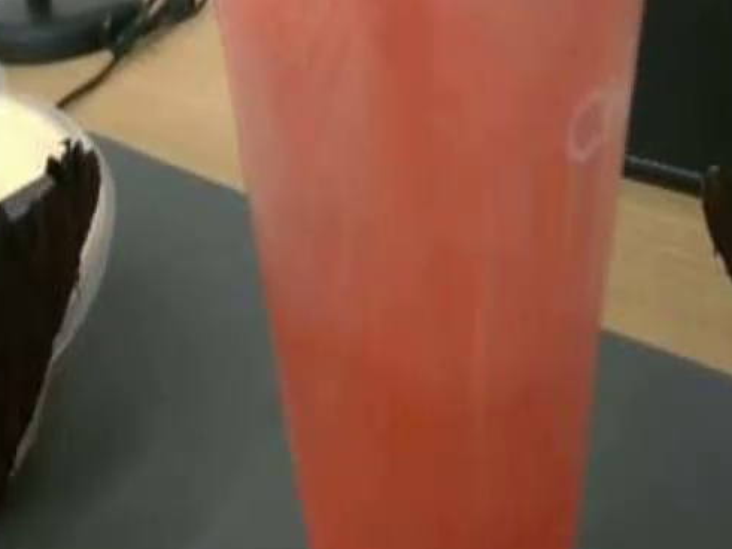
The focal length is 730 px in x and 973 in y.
Between the surface at 513,52 and the surface at 266,415, how far is it? No need to be exact.
20 cm
How much distance lies between the surface at 622,275 and the surface at 385,442, point to point? No need to be exact.
24 cm
What's the camera's distance to the surface at 385,442? No need to be exact.
13 cm
Checking: how far is the surface at 127,288 from my camera right now? No need to be exact.
34 cm
How far is it from the surface at 127,288 over to the surface at 606,403? No need to be exact.
22 cm
